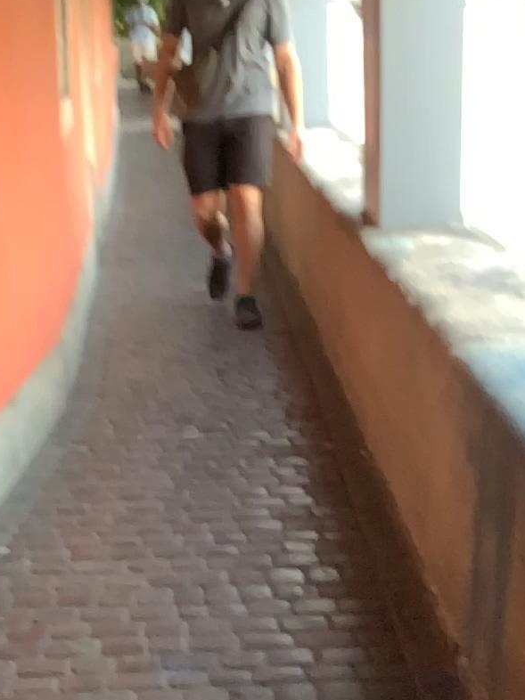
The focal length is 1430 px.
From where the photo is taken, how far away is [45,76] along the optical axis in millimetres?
4831

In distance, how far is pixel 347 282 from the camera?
4.56 m

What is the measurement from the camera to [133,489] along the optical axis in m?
4.12

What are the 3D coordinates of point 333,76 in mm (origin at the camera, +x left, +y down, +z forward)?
(-233, -905, 4966)

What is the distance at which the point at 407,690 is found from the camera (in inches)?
114

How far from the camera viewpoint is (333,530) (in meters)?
3.79

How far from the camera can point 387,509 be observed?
12.8 ft

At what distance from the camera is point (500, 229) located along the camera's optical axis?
425cm

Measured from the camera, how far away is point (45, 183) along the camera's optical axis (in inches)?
190

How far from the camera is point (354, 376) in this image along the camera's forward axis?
4.41 m
